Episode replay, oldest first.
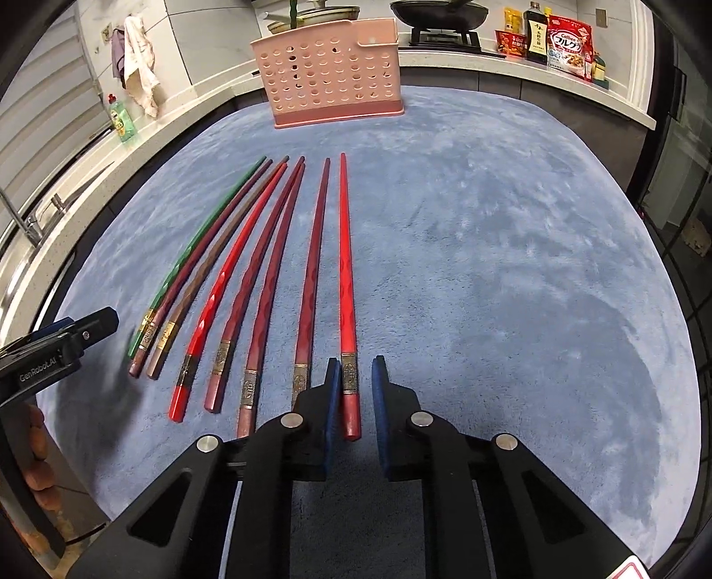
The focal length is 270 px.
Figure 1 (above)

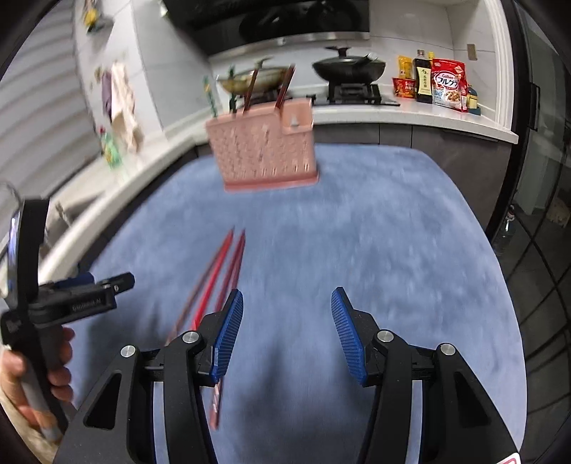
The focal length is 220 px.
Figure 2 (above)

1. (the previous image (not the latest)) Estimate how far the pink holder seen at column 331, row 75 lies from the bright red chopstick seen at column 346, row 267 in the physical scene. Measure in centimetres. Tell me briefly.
The distance is about 28.1 cm.
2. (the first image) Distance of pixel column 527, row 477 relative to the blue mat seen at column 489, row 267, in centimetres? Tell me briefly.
Close to 12.1 cm.
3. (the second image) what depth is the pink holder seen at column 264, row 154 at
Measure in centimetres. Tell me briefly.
About 35.5 cm from the camera.
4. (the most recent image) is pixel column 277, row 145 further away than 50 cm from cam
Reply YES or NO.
NO.
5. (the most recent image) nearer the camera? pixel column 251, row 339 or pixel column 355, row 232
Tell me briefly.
Pixel column 251, row 339.
